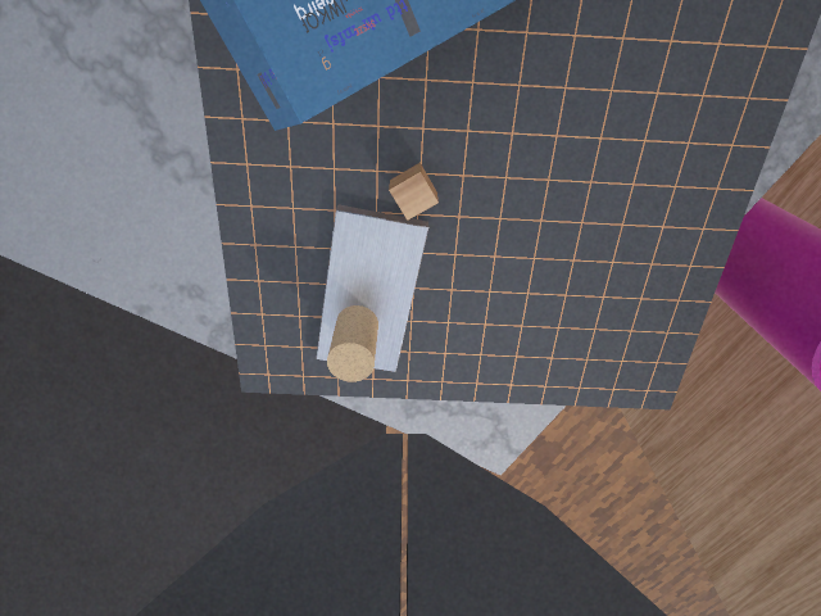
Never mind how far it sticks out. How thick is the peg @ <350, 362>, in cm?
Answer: 3
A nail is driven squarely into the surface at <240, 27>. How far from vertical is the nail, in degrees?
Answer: 56
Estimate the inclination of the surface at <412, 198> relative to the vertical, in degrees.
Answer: 90
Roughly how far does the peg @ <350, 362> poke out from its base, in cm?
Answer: 4
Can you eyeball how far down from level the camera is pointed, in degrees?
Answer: 61
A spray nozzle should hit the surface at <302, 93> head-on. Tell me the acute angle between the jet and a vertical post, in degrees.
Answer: 33
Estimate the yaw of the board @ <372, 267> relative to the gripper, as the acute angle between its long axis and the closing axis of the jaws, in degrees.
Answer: 79
